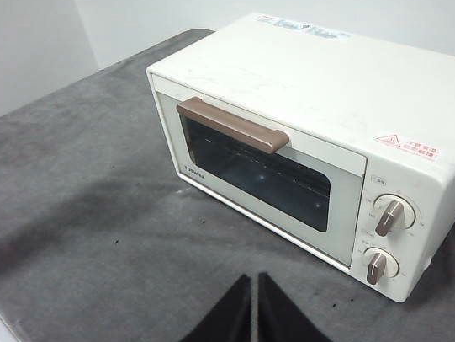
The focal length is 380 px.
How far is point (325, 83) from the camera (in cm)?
39.7
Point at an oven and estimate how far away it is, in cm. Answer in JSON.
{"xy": [330, 137], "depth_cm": 33.2}
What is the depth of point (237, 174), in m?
0.52
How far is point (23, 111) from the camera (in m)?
0.81
